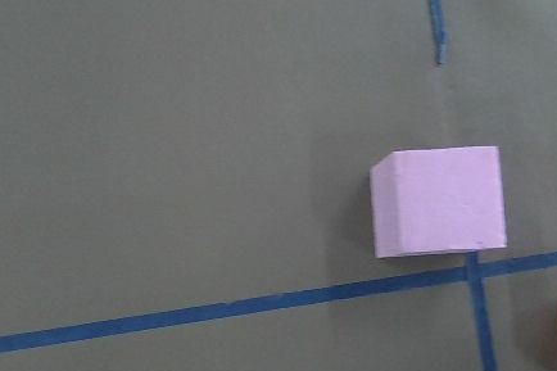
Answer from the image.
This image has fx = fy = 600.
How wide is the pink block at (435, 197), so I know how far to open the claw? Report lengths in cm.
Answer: 8.0 cm
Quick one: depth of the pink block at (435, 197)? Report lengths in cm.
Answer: 34.3 cm
